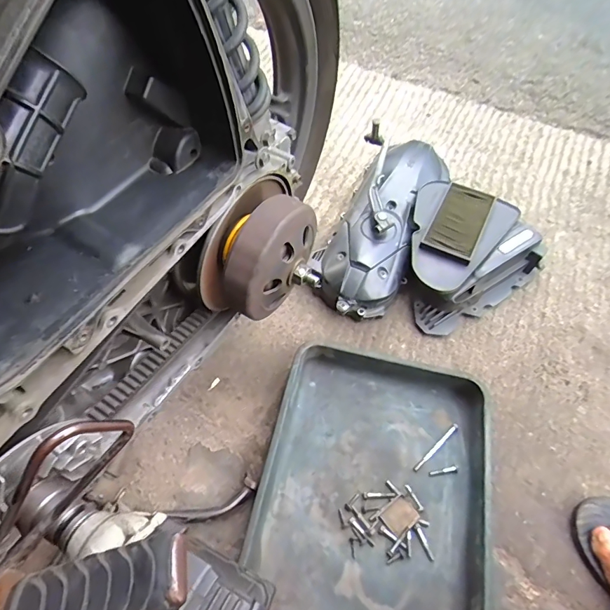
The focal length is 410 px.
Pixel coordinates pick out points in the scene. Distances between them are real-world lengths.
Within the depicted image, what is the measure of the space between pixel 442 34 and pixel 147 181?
113.9cm

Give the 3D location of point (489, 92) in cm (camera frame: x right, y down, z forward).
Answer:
(46.2, -53.4, 104.0)

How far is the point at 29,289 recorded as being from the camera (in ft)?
0.81

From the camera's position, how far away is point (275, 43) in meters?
0.52

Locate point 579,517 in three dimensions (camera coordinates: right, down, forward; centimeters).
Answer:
(33.8, 26.2, 51.0)

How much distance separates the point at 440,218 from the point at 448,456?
1.170ft

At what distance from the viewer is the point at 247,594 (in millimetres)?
230

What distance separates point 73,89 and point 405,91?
974 millimetres

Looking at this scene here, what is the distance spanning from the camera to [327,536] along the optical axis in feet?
1.67

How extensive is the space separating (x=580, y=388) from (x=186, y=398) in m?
0.58

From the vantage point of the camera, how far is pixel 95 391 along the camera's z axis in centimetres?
38.7

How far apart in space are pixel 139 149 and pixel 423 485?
501 mm

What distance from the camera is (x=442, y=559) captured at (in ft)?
1.62

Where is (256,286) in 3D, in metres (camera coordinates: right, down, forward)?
(-0.041, -0.016, 0.353)

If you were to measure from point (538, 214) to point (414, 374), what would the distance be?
453 mm

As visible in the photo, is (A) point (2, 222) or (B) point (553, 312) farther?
(B) point (553, 312)

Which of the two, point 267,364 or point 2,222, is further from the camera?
point 267,364

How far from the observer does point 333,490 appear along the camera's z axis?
53.5 centimetres

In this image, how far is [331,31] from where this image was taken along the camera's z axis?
0.51m

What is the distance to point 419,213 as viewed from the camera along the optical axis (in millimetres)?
693

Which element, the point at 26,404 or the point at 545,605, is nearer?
the point at 26,404

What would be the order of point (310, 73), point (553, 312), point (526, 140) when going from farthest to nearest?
point (526, 140), point (553, 312), point (310, 73)

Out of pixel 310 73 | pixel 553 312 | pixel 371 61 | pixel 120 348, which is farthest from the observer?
pixel 371 61
